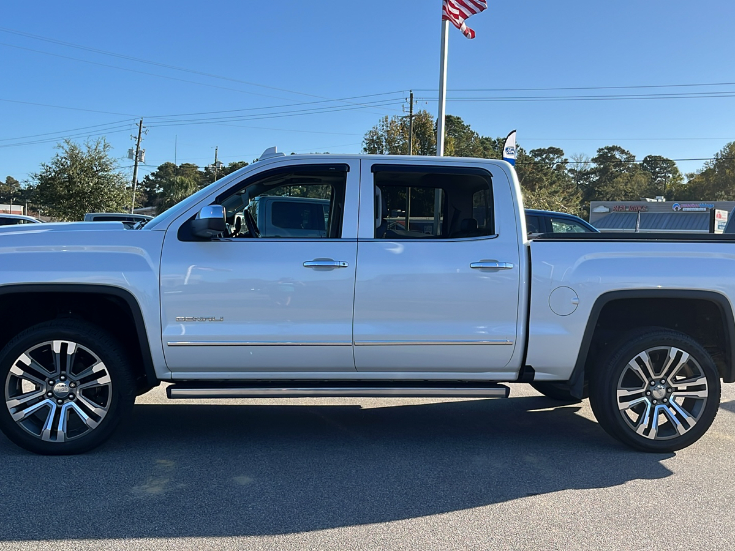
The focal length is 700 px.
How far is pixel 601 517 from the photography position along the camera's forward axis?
12.3 feet

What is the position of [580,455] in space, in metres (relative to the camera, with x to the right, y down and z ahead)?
(1.48, 1.25, 4.87)

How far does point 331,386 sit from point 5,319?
237cm

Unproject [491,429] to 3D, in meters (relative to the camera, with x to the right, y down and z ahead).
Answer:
(0.98, 1.22, 5.57)

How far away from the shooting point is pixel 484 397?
15.5 feet

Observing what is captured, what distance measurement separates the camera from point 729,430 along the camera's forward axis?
5569 millimetres

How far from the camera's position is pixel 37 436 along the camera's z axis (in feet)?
15.1

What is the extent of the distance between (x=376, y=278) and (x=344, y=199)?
63cm

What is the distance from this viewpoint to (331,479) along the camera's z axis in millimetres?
4263

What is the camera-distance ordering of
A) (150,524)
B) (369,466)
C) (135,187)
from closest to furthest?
1. (150,524)
2. (369,466)
3. (135,187)

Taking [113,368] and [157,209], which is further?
[157,209]

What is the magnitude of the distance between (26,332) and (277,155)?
2053 millimetres

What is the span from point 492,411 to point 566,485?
2.02m

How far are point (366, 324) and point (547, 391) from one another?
1.91 metres

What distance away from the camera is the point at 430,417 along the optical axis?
19.6ft

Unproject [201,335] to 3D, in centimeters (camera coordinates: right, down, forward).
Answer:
(-109, 40, 466)

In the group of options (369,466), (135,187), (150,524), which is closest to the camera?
(150,524)

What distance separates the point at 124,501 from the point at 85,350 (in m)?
1.22

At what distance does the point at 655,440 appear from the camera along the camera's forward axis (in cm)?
489

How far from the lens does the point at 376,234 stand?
4.88m

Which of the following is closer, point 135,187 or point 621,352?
point 621,352

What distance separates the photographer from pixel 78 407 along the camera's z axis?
15.3 ft

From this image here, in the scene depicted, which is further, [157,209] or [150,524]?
[157,209]
